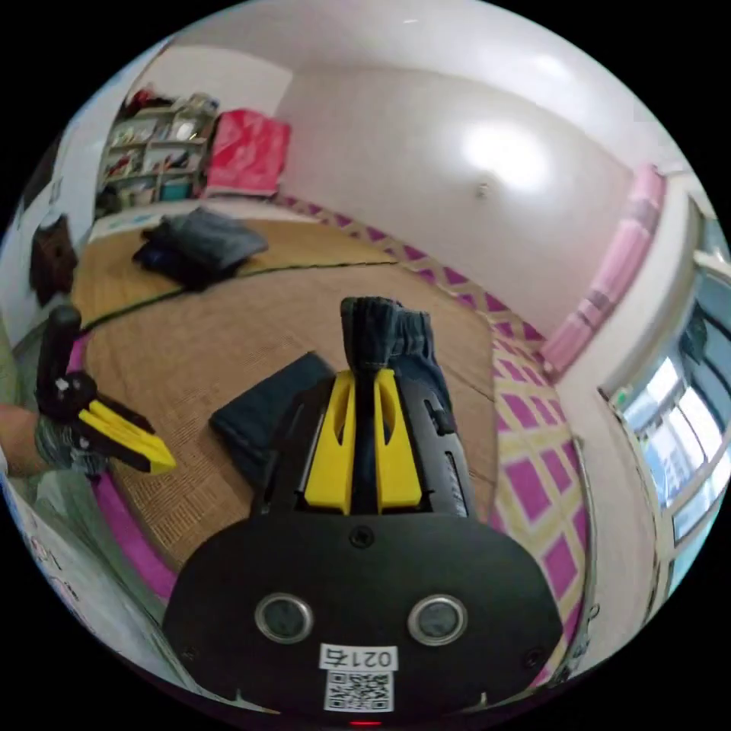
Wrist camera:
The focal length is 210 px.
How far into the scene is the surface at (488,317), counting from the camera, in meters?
1.797 meters
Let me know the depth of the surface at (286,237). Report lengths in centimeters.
119.9 centimeters
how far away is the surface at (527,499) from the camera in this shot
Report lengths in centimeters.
44.6 centimeters
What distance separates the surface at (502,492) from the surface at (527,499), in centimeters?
11.8 centimeters
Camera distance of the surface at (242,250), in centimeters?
58.5 centimeters
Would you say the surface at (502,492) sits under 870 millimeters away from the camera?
Yep
